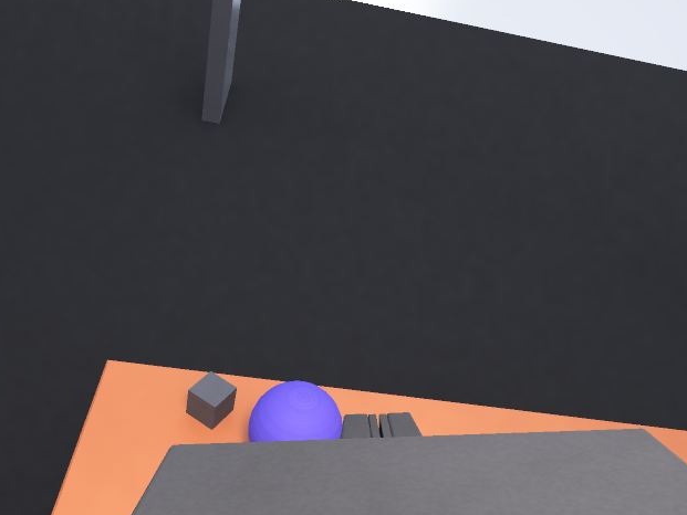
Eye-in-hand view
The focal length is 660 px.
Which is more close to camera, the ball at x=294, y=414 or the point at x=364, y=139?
That would be the ball at x=294, y=414.
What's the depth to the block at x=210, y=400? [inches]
That's 19.4 inches.
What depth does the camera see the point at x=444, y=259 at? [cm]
Its depth is about 211.9 centimetres.
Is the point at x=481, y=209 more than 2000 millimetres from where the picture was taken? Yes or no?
yes
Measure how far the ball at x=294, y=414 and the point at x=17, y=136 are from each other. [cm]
Close to 208.4 centimetres.
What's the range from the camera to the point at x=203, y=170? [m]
The depth is 2.248 metres.
